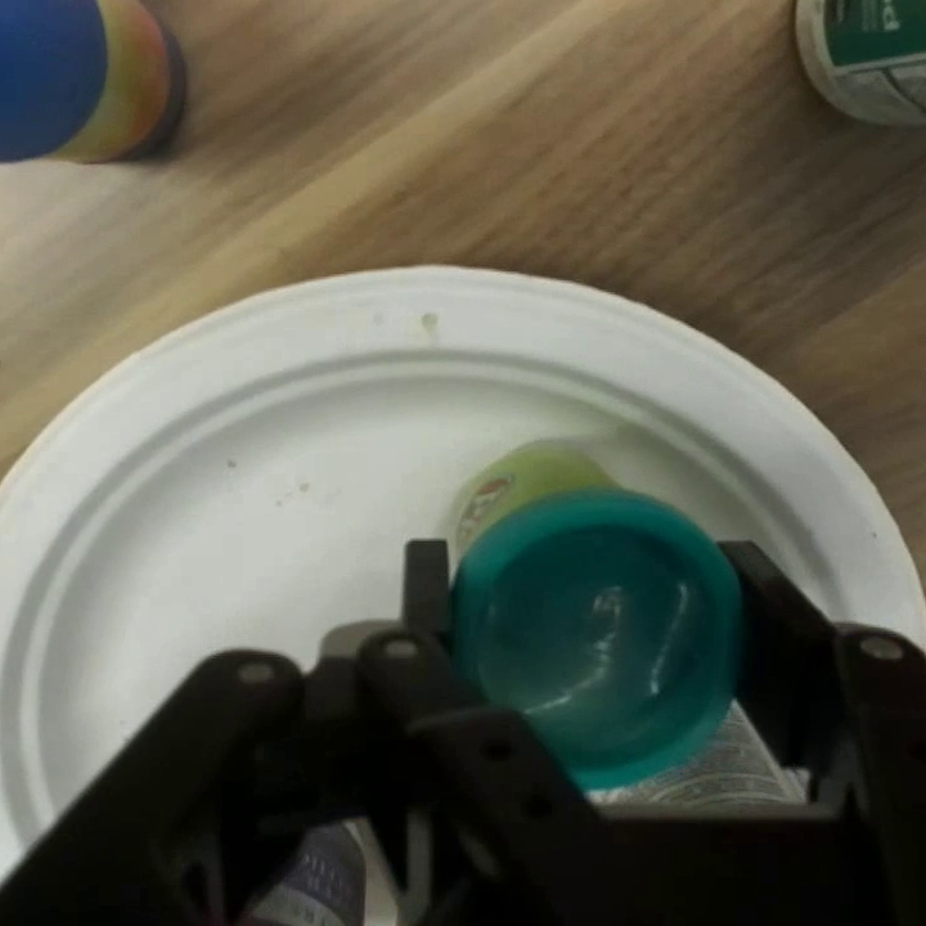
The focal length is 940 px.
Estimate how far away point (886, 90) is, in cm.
15.7
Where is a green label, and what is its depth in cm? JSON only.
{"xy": [907, 36], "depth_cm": 14.0}
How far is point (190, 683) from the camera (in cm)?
11.6
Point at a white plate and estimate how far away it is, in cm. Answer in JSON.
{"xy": [205, 512], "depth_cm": 20.7}
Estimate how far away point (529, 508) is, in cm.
15.1
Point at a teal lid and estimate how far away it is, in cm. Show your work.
Location: (598, 632)
Edge pixels: (499, 522), (715, 729)
Size in pixels = √((715 − 499)² + (729 − 522)²) = 299 px
Physical size ≈ 4.7 cm
Distance = focal length × physical size ÷ size in pixels = 940 × 4.7 ÷ 299 = 14.8 cm
